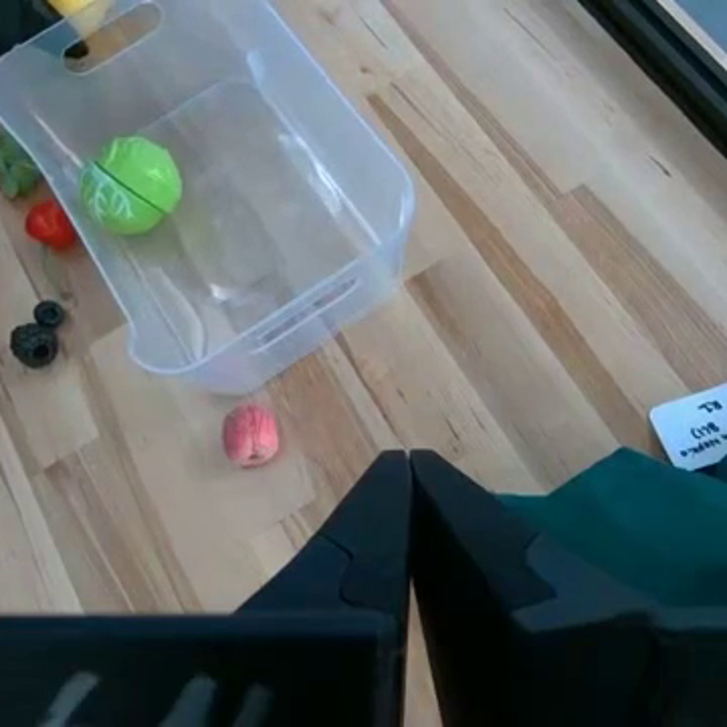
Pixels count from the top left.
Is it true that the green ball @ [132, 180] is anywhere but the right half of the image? Yes
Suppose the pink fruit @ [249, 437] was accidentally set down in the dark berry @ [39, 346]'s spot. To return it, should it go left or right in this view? Right
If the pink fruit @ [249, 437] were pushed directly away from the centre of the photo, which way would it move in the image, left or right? Left
